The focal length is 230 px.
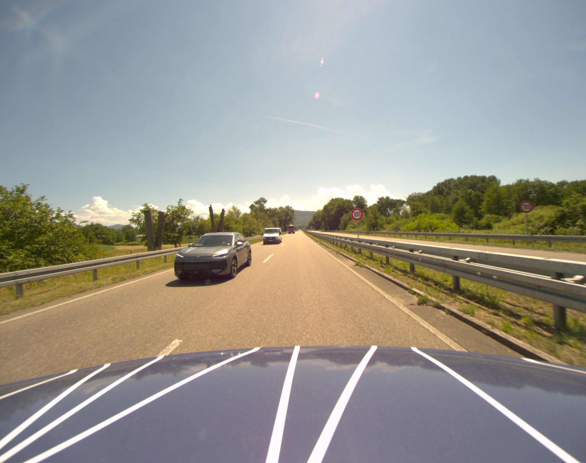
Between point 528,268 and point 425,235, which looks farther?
point 425,235

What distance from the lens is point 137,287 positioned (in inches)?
286

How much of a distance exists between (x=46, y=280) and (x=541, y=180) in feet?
341

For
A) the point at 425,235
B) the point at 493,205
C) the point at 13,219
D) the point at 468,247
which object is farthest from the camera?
the point at 493,205

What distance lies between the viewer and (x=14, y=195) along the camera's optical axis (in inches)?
376

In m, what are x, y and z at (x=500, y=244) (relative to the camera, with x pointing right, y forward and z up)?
(13.73, 14.74, -0.89)

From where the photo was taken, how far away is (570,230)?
13099mm

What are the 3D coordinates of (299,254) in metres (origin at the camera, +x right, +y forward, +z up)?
(0.46, 15.41, -1.57)

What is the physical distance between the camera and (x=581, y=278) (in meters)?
6.17

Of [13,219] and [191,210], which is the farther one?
[191,210]

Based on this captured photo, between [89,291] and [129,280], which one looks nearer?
[89,291]

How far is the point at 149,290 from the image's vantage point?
6.94 m

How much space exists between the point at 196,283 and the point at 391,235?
3508 centimetres

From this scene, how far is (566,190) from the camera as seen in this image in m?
68.2

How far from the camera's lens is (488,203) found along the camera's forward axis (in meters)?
77.3

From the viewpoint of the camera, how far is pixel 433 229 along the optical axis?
28853 millimetres

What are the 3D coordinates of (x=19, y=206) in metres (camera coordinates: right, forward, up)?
(-10.34, 8.81, 0.93)

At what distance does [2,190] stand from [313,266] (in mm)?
14034

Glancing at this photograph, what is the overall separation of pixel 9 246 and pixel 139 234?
3255 cm

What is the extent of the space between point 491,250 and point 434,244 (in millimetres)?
5174

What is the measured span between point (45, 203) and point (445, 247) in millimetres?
22847

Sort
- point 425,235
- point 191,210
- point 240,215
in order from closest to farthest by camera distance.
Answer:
point 425,235, point 191,210, point 240,215

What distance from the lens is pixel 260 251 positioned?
18365 mm
